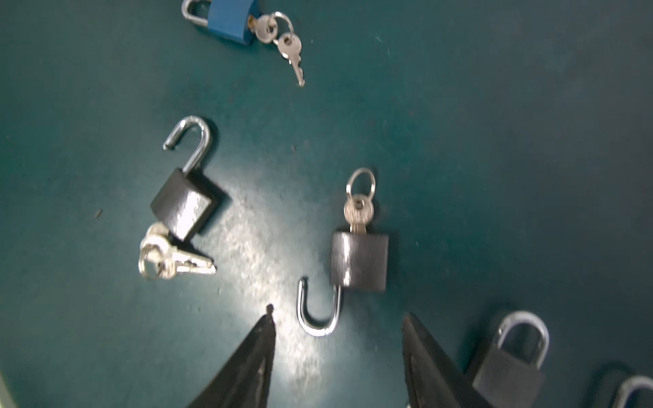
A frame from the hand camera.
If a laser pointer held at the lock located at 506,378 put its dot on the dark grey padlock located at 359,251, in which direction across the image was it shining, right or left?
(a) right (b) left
b
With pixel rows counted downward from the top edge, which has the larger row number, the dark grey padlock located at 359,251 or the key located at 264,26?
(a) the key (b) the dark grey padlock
b
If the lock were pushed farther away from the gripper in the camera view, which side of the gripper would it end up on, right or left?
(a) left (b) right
b
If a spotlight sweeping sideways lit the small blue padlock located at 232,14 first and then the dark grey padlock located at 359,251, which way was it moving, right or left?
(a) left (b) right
b
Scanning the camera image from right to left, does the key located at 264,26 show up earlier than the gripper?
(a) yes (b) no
b
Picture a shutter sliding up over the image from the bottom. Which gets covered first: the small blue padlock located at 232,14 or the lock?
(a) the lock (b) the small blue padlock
a
